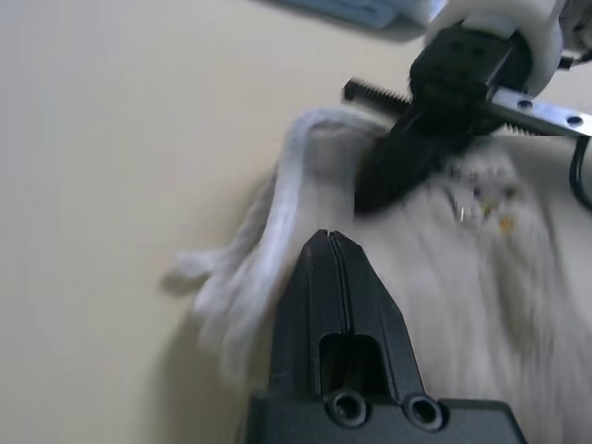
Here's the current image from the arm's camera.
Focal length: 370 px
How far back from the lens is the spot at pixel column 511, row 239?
0.203 m

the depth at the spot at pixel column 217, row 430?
0.138 m

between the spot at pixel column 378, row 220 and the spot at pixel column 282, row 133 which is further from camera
the spot at pixel column 282, row 133

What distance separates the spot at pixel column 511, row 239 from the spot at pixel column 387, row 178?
0.079 m

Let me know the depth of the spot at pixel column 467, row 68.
0.186 m

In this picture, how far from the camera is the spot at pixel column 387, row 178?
0.198 m

